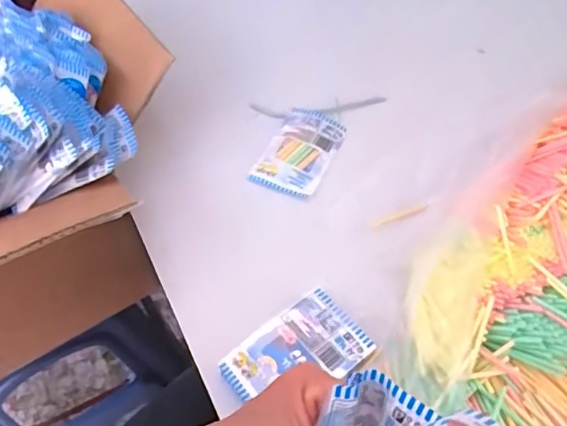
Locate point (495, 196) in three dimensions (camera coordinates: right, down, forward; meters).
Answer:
(0.185, -0.015, 0.470)

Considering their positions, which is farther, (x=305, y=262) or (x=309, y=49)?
(x=309, y=49)

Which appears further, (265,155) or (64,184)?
(265,155)

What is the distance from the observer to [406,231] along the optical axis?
483 mm

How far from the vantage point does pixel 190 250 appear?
51.6cm

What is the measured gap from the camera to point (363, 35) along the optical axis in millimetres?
1436

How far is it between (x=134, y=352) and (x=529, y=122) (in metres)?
0.752

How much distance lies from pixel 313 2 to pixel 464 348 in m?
1.190

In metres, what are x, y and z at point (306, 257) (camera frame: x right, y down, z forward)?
(0.021, 0.040, 0.487)

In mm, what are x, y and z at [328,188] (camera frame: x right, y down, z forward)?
(45, -25, 532)

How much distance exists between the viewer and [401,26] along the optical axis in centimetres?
143.7

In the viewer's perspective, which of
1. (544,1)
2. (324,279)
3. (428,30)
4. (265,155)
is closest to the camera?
(324,279)

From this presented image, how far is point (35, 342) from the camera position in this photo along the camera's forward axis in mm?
659

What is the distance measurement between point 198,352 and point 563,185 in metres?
0.345

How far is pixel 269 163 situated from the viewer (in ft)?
1.756

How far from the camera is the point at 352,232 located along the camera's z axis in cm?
49.4

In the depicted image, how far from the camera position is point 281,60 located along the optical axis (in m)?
1.449

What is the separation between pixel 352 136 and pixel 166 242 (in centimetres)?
21.9

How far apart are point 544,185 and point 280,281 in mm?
247

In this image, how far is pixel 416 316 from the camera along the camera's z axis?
0.417 metres

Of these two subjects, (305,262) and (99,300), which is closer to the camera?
(305,262)

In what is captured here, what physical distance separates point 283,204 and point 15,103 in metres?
0.253

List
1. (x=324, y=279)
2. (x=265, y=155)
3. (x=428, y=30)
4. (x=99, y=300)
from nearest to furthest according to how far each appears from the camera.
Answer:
1. (x=324, y=279)
2. (x=265, y=155)
3. (x=99, y=300)
4. (x=428, y=30)
